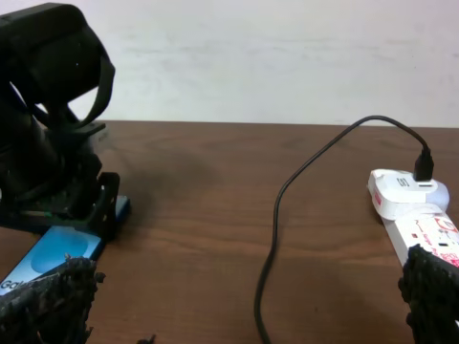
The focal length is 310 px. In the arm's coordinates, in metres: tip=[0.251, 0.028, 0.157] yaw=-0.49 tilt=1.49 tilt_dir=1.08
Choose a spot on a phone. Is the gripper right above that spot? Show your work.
Phone: at (43, 263)
Spot straight below the gripper: below the image
Error right in the image: about -0.203 m
Error up in the image: about 0.158 m
Image right, in the arm's axes = (cos(yaw), sin(yaw)) = (cos(-0.49), sin(-0.49)) = (0.882, -0.471)
Image up, in the arm's axes = (-sin(yaw), cos(yaw)) = (0.471, 0.882)
Move = error right * image right + error up * image up = -0.203 * (0.882, -0.471) + 0.158 * (0.471, 0.882) = (-0.105, 0.235) m
Goal = tip + move = (0.251, 0.028) + (-0.105, 0.235) = (0.146, 0.263) m
Distance to move = sqrt((-0.105)^2 + 0.235^2) = 0.257 m
Lined up (within 0.02 m)? 0.257 >= 0.02, so no
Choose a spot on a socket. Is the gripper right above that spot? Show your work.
Socket: at (428, 230)
Spot straight below the gripper: below the image
Error right in the image: about 0.182 m
Error up in the image: about 0.173 m
Image right, in the arm's axes = (cos(yaw), sin(yaw)) = (cos(-0.49), sin(-0.49)) = (0.882, -0.471)
Image up, in the arm's axes = (-sin(yaw), cos(yaw)) = (0.471, 0.882)
Move = error right * image right + error up * image up = 0.182 * (0.882, -0.471) + 0.173 * (0.471, 0.882) = (0.242, 0.067) m
Goal = tip + move = (0.251, 0.028) + (0.242, 0.067) = (0.493, 0.095) m
Distance to move = sqrt(0.242^2 + 0.067^2) = 0.251 m
Lined up (within 0.02 m)? 0.251 >= 0.02, so no
